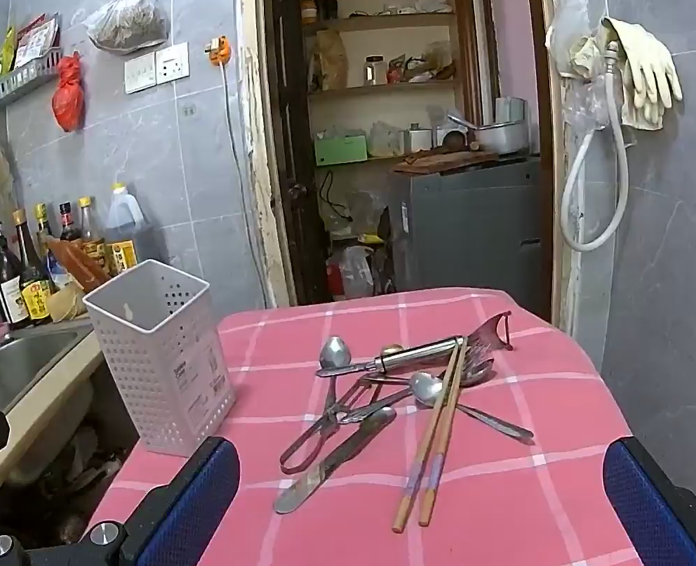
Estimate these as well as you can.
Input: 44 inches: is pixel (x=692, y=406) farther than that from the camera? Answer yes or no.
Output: No
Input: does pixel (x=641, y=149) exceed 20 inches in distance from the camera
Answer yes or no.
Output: Yes
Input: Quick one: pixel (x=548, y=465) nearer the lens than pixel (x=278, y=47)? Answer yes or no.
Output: Yes
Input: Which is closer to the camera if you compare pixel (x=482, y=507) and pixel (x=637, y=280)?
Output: pixel (x=482, y=507)
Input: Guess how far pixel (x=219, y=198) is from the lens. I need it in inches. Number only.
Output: 37.5
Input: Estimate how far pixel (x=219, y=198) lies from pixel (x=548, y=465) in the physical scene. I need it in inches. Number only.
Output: 34.3
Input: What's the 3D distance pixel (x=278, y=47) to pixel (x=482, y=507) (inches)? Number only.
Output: 68.2
